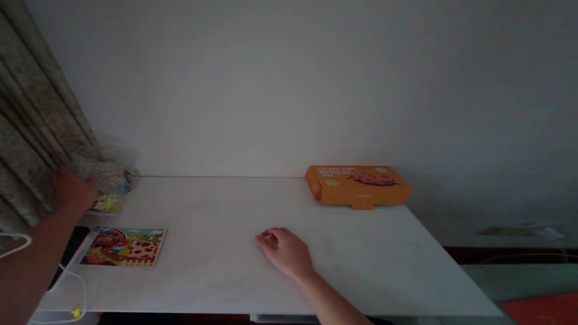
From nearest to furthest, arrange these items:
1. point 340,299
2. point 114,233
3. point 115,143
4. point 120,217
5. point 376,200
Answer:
point 340,299 → point 114,233 → point 120,217 → point 115,143 → point 376,200

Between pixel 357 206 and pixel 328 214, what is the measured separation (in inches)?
3.50

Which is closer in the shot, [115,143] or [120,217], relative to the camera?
[120,217]

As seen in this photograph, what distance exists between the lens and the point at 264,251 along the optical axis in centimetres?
43.5

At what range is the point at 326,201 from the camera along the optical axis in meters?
0.624

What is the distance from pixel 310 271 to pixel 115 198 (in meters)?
0.480

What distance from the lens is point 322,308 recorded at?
0.334m

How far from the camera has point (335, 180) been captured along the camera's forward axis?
0.659 meters

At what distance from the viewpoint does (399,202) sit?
688 mm

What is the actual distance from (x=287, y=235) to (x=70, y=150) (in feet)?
1.911

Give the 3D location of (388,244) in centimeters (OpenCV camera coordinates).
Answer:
(21.3, 24.6, 55.6)

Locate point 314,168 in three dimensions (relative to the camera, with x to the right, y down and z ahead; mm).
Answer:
(69, 26, 707)

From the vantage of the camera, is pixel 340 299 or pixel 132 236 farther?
pixel 132 236

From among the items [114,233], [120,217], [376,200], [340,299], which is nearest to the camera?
[340,299]

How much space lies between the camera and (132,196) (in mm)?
532

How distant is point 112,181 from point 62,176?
0.116m

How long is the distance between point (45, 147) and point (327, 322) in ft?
2.274

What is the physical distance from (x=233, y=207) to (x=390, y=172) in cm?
44.7

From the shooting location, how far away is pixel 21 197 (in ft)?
0.957

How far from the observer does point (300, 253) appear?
43.3 cm

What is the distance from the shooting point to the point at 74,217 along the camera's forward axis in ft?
0.974

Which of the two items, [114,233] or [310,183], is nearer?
[114,233]

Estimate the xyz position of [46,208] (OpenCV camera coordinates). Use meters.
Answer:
(-0.524, 0.126, 0.357)
